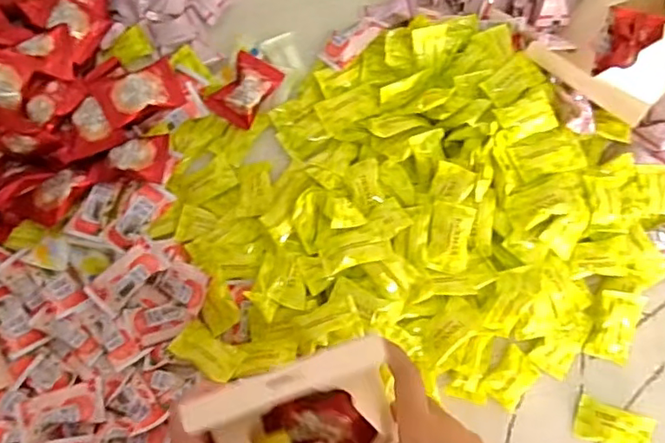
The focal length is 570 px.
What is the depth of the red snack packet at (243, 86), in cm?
59.4
